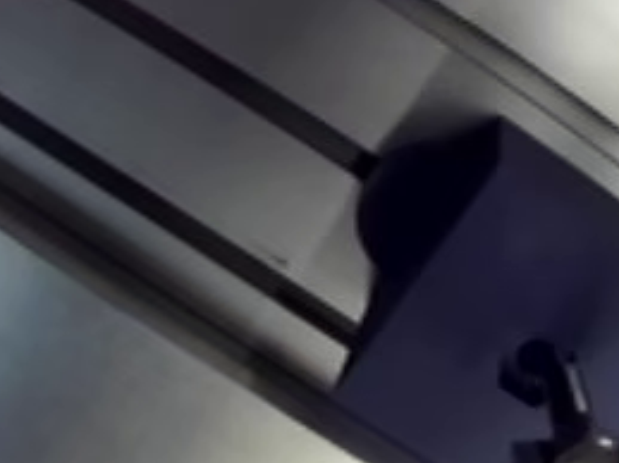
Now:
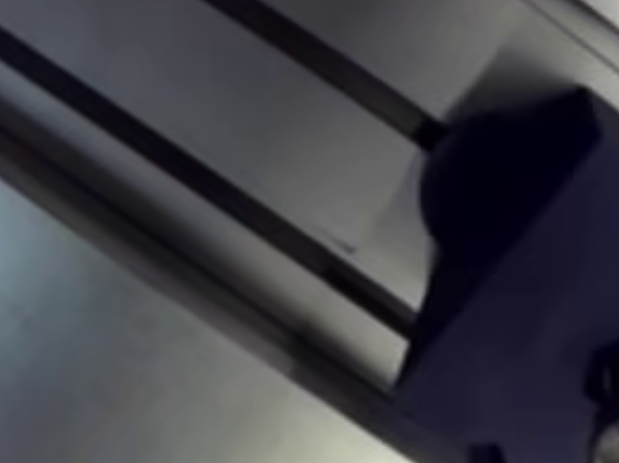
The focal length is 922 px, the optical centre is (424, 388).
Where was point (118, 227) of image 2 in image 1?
[80, 251]
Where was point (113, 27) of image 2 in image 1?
[70, 70]
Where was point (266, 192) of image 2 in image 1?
[210, 213]
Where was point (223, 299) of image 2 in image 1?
[176, 312]
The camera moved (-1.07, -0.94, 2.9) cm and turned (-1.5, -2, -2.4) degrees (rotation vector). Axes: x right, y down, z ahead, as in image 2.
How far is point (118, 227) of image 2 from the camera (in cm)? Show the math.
Same point in image 1: (80, 251)
Lens distortion: too large to triangulate
Estimated depth: about 26.4 cm
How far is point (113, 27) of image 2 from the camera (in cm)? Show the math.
Same point in image 1: (70, 70)
Lens distortion: too large to triangulate
Estimated depth: about 23.8 cm
